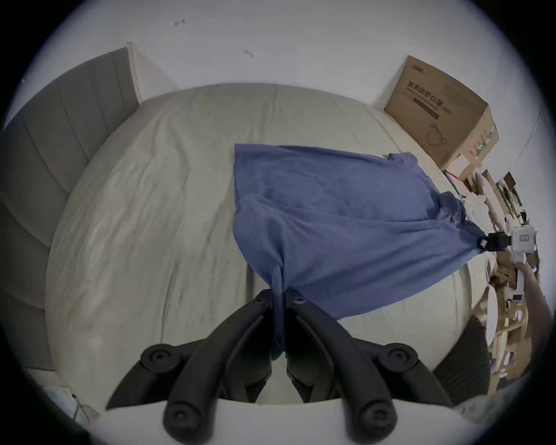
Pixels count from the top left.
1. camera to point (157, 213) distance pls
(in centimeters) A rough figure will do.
Roughly 22 cm.
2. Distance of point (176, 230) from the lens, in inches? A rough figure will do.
Roughly 8 in.
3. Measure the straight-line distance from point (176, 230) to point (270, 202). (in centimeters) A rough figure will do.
Roughly 14 cm.
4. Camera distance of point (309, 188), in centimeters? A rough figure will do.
Roughly 26 cm.
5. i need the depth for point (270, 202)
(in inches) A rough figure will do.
Roughly 9 in.
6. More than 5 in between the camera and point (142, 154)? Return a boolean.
True
